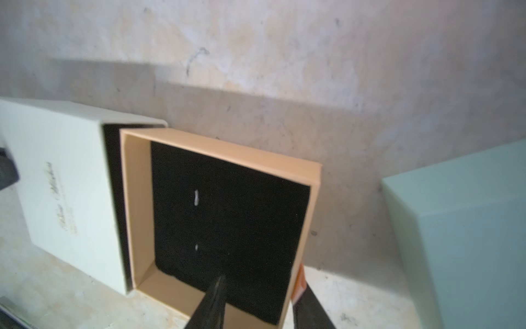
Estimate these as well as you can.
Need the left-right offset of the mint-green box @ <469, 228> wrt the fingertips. To line the gripper up with the mint-green box @ <469, 228>, it needs to move 5.4 cm to the right.
